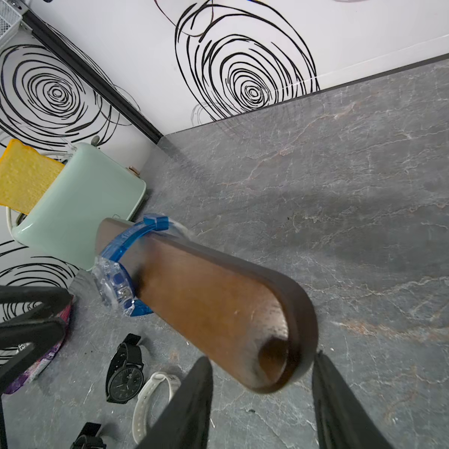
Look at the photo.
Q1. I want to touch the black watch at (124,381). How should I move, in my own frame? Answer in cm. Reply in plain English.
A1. To get to the black watch at (124,381): 18.0 cm left, 22.5 cm down and 14.0 cm forward.

